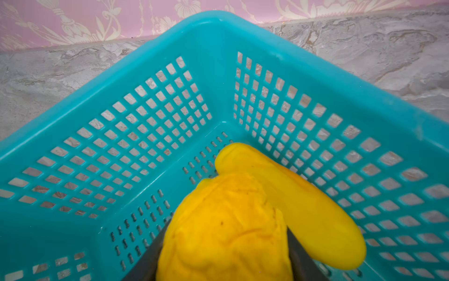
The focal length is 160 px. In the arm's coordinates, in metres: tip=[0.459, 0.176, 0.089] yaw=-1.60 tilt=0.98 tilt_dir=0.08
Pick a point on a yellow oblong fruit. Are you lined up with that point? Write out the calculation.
Yellow oblong fruit: at (328, 233)
Spot straight below the gripper: (225, 228)
Gap right in the image ~ 0.068 m
Gap up in the image ~ -0.002 m
Image right, in the arm's axes = (cos(yaw), sin(yaw)) = (cos(-1.60), sin(-1.60)) = (-0.029, -1.000)
Image up, in the arm's axes = (-sin(yaw), cos(yaw)) = (1.000, -0.029)
Move = gap right * image right + gap up * image up = 0.068 * (-0.029, -1.000) + (-0.002) * (1.000, -0.029) = (-0.004, -0.068) m
Target = tip + move = (0.459, 0.176) + (-0.004, -0.068) = (0.455, 0.108) m
Distance to move = sqrt((-0.004)**2 + (-0.068)**2) = 0.068 m
Lined up (within 0.02 m)? 0.068 >= 0.02, so no
